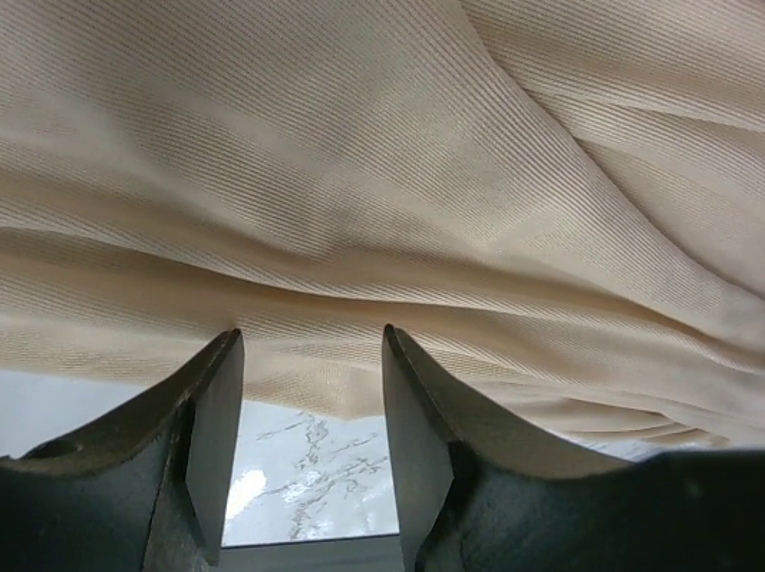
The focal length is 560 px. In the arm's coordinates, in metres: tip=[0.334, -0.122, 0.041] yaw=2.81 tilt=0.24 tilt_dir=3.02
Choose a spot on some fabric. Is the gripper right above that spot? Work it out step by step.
Fabric: pixel (139, 138)
Spot straight below the gripper: (290, 275)
Error right in the image ≈ -0.032 m
Error up in the image ≈ 0.050 m
Image right, in the arm's axes = (cos(yaw), sin(yaw)) = (cos(2.81), sin(2.81)) = (-0.946, 0.326)
Image up, in the arm's axes = (-sin(yaw), cos(yaw)) = (-0.326, -0.946)
Move = error right * image right + error up * image up = -0.032 * (-0.946, 0.326) + 0.050 * (-0.326, -0.946) = (0.014, -0.058) m
Target = tip + move = (0.334, -0.122) + (0.014, -0.058) = (0.348, -0.180) m
Length of the move = sqrt(0.014^2 + (-0.058)^2) = 0.060 m
Lined up (within 0.02 m)? 0.060 >= 0.02, so no
